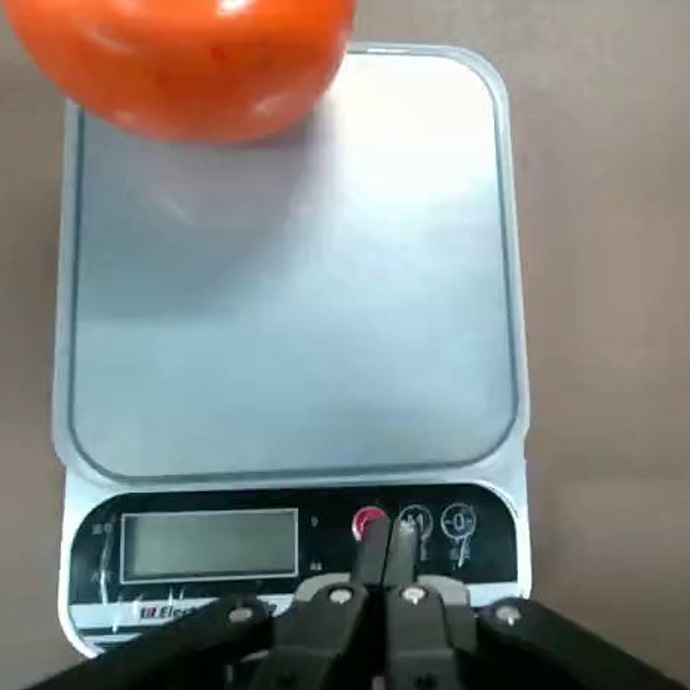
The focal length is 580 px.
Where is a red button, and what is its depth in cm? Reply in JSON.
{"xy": [370, 523], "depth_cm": 14.9}
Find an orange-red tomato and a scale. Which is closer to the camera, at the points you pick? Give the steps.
Orange-red tomato: pixel (186, 58), depth ≈ 12.8 cm
Scale: pixel (291, 281), depth ≈ 17.9 cm
Depths: 12.8 < 17.9
Answer: orange-red tomato
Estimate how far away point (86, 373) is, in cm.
16.8
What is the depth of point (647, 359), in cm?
22.8
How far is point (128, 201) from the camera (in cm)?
17.6
